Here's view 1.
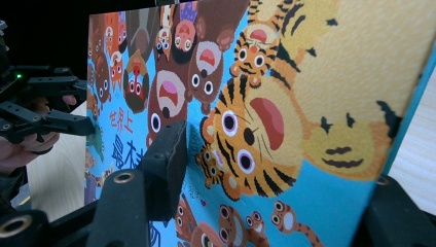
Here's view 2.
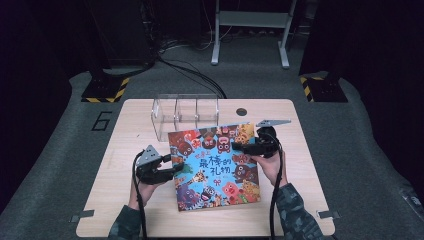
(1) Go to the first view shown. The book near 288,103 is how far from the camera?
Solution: Approximately 6.4cm.
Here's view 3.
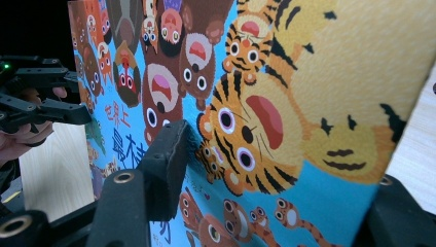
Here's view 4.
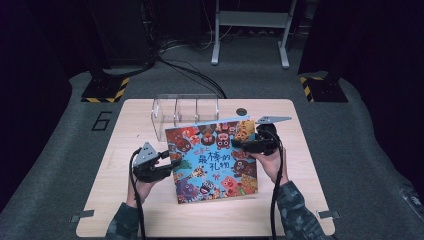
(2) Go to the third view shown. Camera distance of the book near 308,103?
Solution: That's 5.8cm.
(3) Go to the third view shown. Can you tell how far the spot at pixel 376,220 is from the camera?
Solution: It's roughly 5.2cm from the lens.
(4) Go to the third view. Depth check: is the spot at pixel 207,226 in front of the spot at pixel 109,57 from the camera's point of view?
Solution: yep
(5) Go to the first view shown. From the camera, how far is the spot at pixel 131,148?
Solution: The camera is 16.9cm from the spot at pixel 131,148.
